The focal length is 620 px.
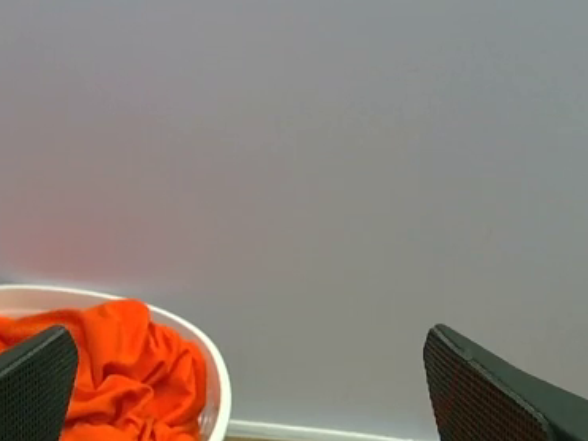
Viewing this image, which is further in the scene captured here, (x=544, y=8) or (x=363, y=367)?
(x=363, y=367)

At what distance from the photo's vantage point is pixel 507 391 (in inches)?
3.90

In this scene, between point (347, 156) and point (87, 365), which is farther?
point (347, 156)

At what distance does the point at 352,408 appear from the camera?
866 millimetres

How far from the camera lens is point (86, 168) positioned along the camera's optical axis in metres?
0.732

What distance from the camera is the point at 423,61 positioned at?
737 millimetres

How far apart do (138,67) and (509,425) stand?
67.6cm

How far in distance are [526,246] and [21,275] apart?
2.132 feet

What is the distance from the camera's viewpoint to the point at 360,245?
0.796 m

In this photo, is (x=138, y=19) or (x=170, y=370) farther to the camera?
(x=138, y=19)

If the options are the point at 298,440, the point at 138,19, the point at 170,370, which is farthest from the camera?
the point at 298,440

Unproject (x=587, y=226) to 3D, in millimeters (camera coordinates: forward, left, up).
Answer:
(821, -382, -8)

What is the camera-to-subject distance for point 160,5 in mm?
690

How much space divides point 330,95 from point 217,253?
0.235 m

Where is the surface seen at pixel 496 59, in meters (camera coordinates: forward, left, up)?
(0.745, -0.236, 0.187)

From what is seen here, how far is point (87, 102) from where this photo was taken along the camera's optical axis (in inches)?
28.00

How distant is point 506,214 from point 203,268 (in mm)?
392

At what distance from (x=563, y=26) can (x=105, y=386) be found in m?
0.641

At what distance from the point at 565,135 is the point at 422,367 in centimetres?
35.3

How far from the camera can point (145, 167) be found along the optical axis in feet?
2.426

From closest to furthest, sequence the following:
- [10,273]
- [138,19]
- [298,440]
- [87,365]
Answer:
[87,365], [138,19], [10,273], [298,440]

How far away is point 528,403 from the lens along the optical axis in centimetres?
9.3

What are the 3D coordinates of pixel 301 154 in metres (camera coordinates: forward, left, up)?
(0.754, -0.009, 0.078)
